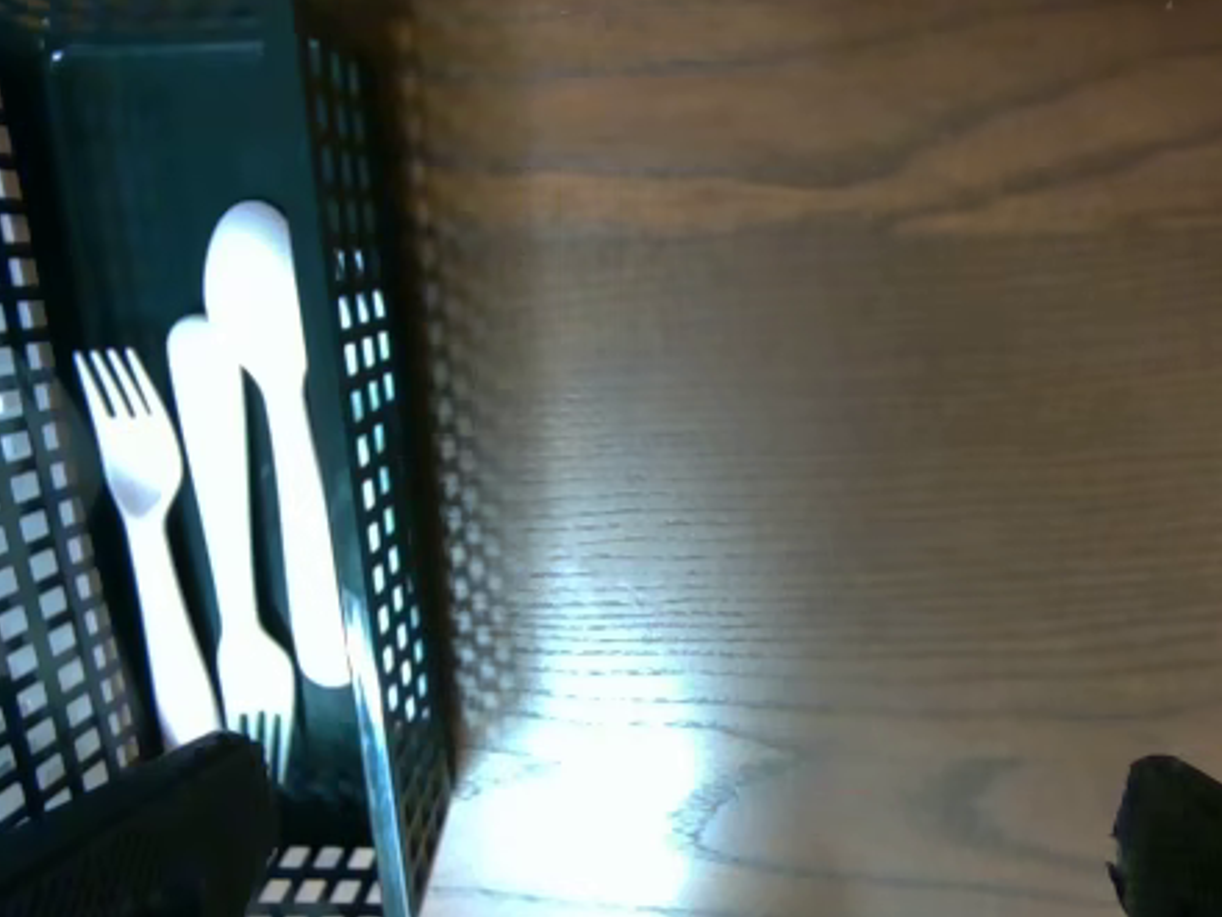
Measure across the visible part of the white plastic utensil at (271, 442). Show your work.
Actual span ≈ 15.2 cm
Edges: (239, 206), (303, 674)
Apparent span = √((303 − 239)² + (674 − 206)²) = 472 px
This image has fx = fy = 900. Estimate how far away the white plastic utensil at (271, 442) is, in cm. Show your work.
Distance = focal length × actual span / apparent span = 900 × 15.2 / 472 = 29.0 cm
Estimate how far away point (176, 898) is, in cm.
8.1
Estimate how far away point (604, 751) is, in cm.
32.5
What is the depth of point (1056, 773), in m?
0.319
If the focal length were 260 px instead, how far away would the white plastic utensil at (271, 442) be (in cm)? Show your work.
Distance = focal length × actual span / apparent span = 260 × 15.2 / 472 = 8.4 cm
